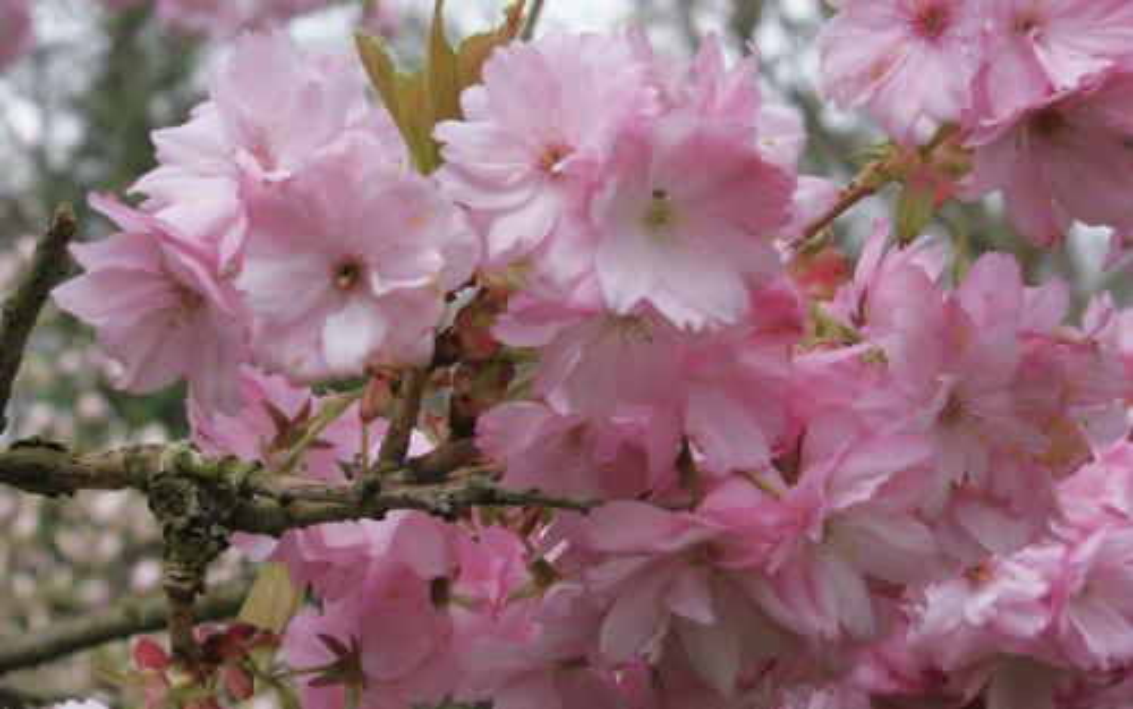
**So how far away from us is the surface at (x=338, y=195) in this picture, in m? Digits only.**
0.412

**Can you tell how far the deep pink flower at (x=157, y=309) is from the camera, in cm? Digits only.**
43.3

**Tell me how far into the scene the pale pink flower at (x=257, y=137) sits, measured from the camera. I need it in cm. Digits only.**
42.7

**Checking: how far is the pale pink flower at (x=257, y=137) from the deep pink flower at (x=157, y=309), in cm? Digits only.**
3.6

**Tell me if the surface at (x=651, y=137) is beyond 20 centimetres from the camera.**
Yes

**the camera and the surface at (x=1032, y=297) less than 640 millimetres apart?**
Yes

